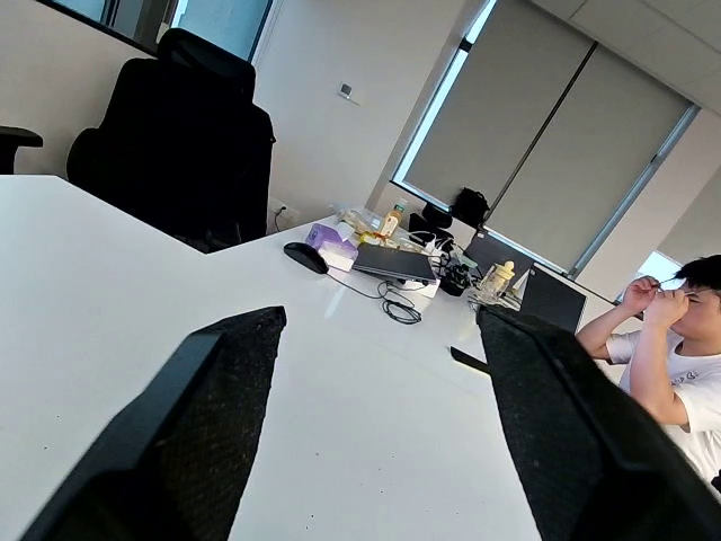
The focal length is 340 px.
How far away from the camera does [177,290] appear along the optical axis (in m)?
0.416

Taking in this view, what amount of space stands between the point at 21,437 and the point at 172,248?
13.35 inches

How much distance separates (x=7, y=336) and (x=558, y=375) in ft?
1.204

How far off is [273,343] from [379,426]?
0.317 m

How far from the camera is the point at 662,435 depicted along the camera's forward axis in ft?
0.167

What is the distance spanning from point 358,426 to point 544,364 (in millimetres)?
327

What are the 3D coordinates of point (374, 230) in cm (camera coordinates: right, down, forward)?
(0.8, -22.6, 124.5)

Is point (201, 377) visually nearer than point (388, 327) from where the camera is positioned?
Yes

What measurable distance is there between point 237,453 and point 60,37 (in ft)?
4.477

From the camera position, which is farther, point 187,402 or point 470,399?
point 470,399

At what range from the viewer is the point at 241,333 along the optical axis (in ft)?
0.248

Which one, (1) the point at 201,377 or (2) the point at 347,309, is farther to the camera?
(2) the point at 347,309

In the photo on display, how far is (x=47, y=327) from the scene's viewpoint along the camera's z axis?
282mm

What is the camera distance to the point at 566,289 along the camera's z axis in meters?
0.885

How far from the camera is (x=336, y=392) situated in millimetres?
393

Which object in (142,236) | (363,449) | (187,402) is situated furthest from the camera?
(142,236)

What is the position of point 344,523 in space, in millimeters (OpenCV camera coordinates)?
(-22, 177, 261)

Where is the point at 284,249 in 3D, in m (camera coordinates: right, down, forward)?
(-0.182, -0.088, 0.702)

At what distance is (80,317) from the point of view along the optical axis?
0.308 m

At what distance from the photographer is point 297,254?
27.53 inches

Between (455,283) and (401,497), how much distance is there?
1.003m

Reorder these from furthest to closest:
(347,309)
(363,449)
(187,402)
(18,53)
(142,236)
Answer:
1. (18,53)
2. (347,309)
3. (142,236)
4. (363,449)
5. (187,402)

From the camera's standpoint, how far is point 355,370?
45.6 centimetres
